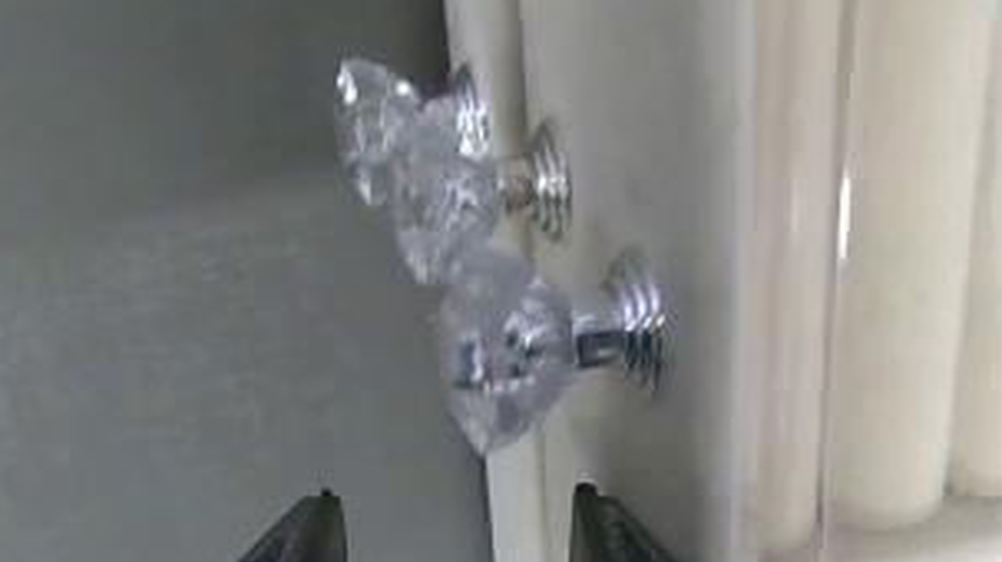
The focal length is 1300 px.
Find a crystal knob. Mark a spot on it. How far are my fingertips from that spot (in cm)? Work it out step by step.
Where the fingertips would meet: at (460, 524), depth ≈ 14.9 cm
Crystal knob: at (517, 338), depth ≈ 13.6 cm
Ahead = object depth - fingertip depth = 13.6 - 14.9 = -1.3 cm
Right of the fingertips ≈ 0.6 cm
Down from the fingertips ≈ -2.1 cm
Distance = √(ahead² + right² + down²) = √((-1.3)² + 0.6² + (-2.1)²) = 2.5 cm
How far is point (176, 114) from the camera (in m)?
0.185
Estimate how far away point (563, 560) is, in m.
0.183
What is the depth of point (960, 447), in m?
0.215
